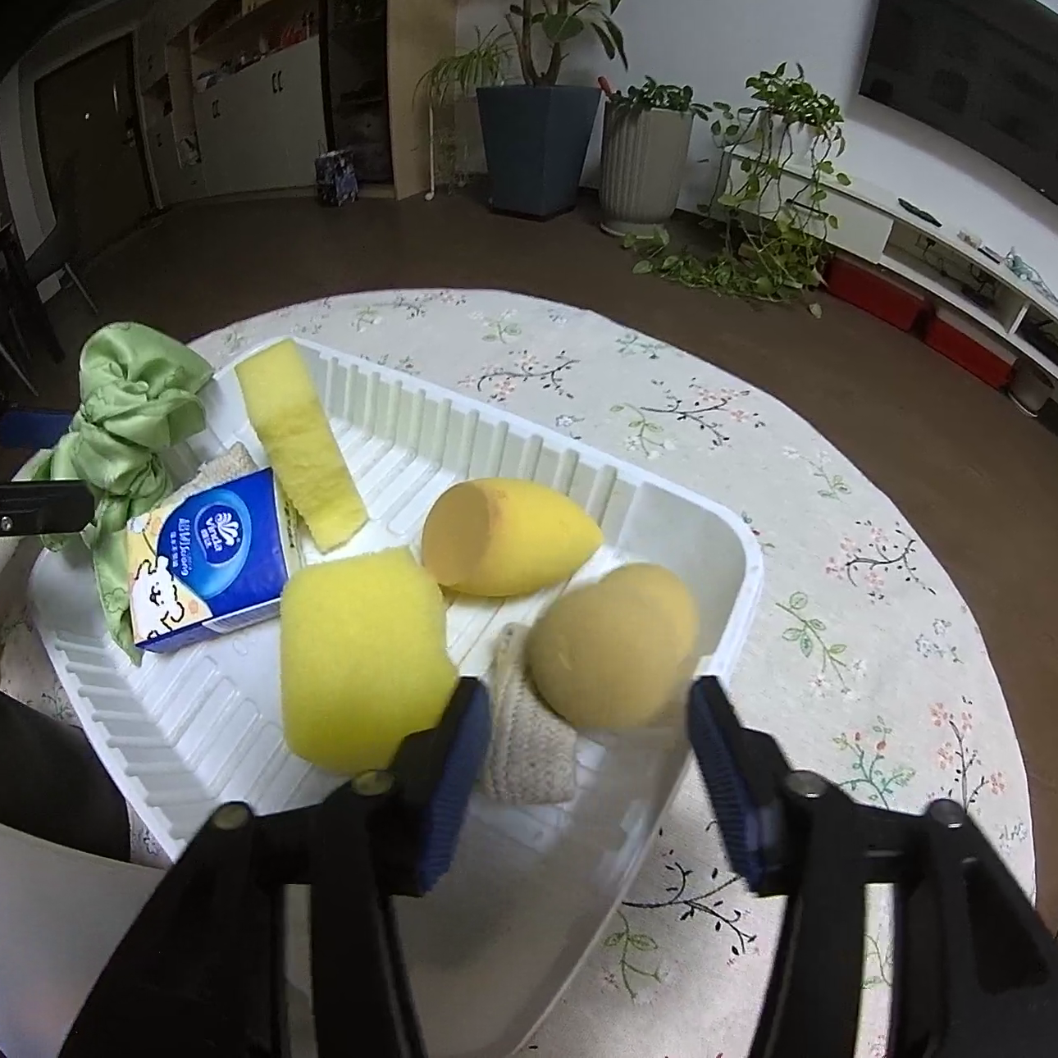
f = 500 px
- After img = np.fliplr(img), which side of the yellow sponge @ (x=281, y=400) is the orange-yellow peanut-shaped sponge @ (x=495, y=537) on, left or right?
= left
- If the orange-yellow peanut-shaped sponge @ (x=495, y=537) shifted slightly right in the frame, would the horizontal distance between the orange-yellow peanut-shaped sponge @ (x=495, y=537) and the yellow sponge @ (x=281, y=400) shrink?
= no
